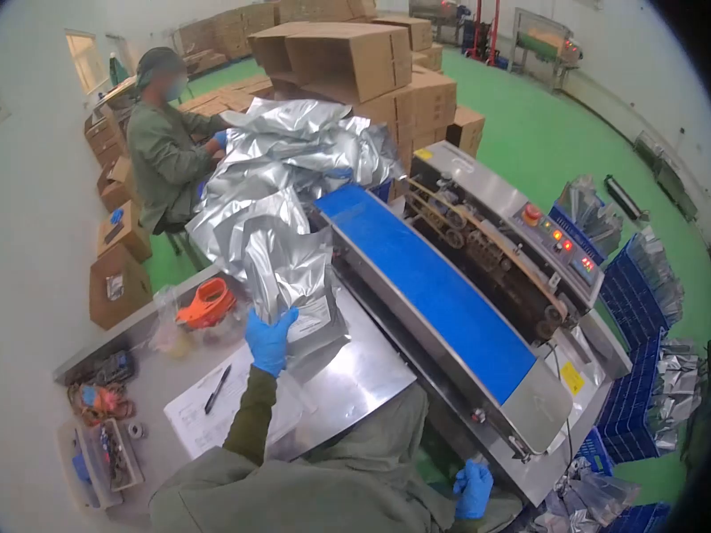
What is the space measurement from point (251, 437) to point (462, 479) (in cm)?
39.0

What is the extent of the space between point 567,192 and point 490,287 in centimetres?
103.9

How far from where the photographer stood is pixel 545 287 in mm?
451

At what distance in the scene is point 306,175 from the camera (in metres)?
0.773

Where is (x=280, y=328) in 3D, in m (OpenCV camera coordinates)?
(-0.132, 0.111, 0.464)

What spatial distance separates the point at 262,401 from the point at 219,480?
0.814ft

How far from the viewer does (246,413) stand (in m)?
0.370

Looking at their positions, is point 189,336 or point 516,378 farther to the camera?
point 189,336

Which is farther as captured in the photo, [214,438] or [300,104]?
[300,104]

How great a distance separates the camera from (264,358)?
43.6 centimetres

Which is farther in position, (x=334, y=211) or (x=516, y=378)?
(x=334, y=211)

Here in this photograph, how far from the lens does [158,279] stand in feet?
4.497

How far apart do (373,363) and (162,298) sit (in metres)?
0.542

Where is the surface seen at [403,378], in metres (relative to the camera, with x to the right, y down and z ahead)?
(0.117, 0.258, 0.592)

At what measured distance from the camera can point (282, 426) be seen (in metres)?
0.509

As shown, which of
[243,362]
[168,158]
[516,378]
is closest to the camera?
[516,378]

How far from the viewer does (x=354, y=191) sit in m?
0.717

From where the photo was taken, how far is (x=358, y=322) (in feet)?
2.210

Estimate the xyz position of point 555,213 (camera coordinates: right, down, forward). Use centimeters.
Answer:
(116.3, -30.8, 124.1)

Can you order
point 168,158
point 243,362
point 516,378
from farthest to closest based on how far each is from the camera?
point 168,158, point 243,362, point 516,378

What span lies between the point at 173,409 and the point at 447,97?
5.473ft

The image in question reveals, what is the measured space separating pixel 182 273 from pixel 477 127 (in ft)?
6.755

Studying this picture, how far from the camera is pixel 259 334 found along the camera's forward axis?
455 mm
